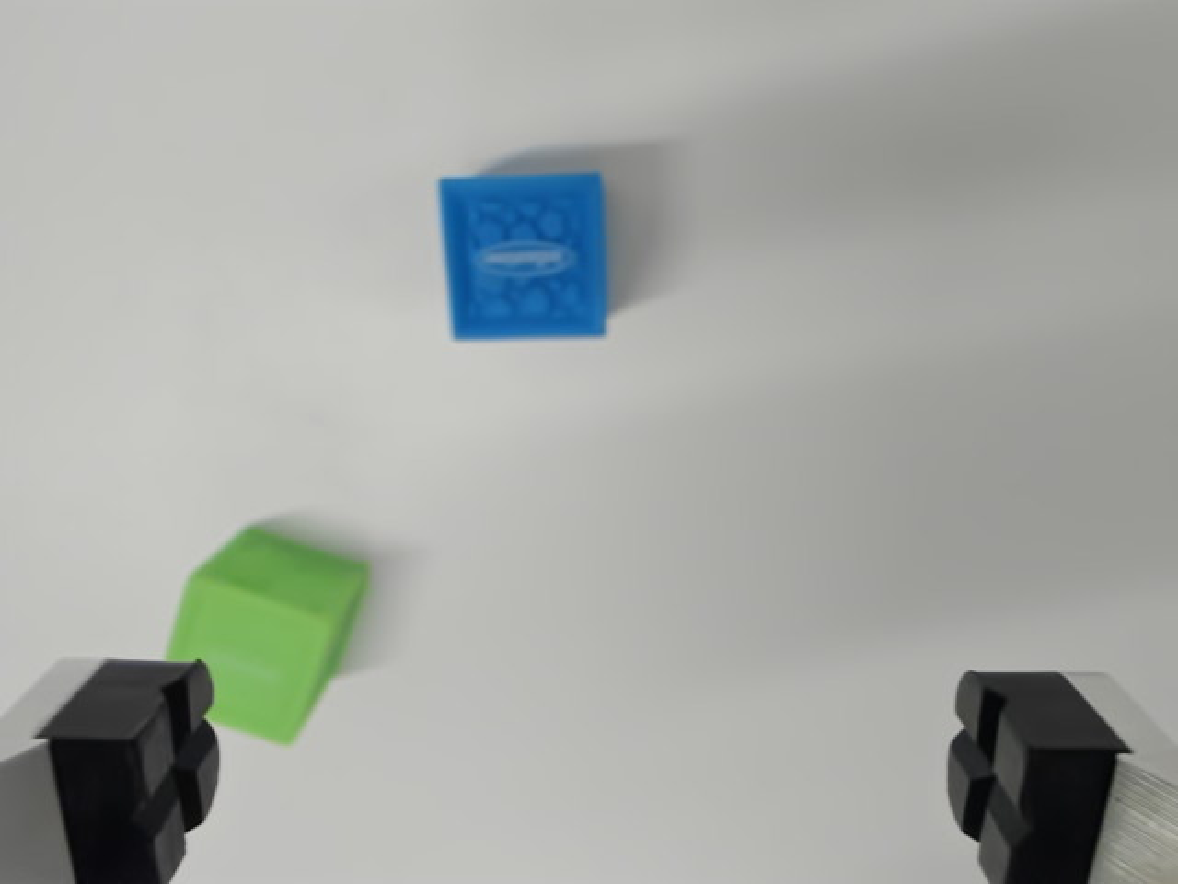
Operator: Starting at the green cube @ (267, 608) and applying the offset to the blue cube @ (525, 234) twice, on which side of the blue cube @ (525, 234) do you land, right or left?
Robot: Right.
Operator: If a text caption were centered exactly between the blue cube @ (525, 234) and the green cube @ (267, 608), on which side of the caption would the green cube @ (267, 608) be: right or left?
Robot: Left.
